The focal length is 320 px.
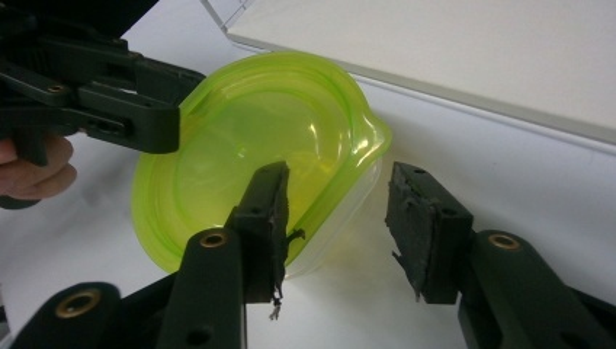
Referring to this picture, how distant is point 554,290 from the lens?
56 mm

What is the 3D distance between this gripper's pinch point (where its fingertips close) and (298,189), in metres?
0.01

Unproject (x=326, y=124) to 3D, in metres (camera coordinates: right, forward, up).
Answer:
(0.007, 0.120, 0.019)

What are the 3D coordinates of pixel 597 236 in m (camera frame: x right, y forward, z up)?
(0.111, 0.120, -0.024)

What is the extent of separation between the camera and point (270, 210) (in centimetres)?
7.7

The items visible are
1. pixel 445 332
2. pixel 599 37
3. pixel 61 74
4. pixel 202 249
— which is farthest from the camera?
pixel 61 74

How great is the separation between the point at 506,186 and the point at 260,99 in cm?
11.7

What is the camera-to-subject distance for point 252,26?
0.869ft

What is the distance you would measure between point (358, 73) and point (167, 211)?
0.465ft

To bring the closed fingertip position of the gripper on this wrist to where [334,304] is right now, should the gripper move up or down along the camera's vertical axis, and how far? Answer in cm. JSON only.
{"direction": "down", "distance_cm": 5.3}

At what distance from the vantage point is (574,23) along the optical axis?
0.495 feet

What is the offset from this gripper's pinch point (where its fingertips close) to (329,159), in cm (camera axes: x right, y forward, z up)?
(-0.1, 0.2, 1.2)

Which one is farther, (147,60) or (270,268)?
(147,60)

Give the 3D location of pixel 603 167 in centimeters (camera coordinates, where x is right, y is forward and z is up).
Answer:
(12.3, 13.0, 0.3)

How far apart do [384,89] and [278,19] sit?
0.12 m

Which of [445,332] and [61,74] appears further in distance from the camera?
[61,74]

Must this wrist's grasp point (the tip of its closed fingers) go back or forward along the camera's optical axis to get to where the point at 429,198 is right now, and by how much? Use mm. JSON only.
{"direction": "back", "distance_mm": 34}

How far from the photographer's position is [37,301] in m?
0.22

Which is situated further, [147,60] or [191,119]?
[147,60]

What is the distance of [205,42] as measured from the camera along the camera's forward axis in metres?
0.31

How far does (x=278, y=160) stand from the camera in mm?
129

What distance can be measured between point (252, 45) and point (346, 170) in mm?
206

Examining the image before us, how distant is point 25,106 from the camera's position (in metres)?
0.12

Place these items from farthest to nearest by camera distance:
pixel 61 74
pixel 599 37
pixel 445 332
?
1. pixel 61 74
2. pixel 599 37
3. pixel 445 332

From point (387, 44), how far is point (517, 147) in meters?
0.10

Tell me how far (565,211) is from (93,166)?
1.087 ft

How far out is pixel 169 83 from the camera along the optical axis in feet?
0.54
